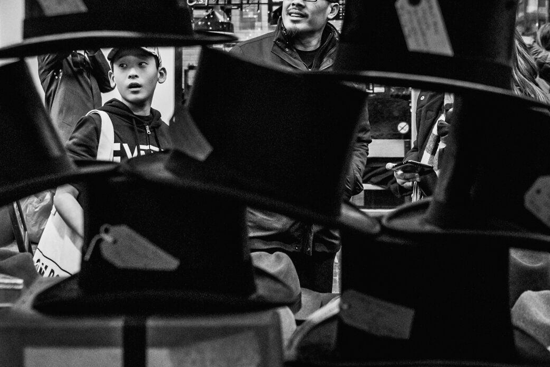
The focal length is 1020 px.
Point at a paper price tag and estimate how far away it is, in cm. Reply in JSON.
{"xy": [375, 315], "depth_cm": 89.4}
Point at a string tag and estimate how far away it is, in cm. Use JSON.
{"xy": [130, 250], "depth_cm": 88.6}
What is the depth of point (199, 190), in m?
0.860
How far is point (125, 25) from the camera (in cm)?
95.4
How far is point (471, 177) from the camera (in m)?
0.927
